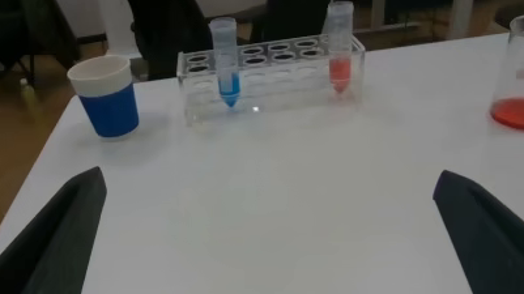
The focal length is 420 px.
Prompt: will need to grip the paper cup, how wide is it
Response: 6.5 cm wide.

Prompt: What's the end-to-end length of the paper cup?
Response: I'd say 10.4 cm.

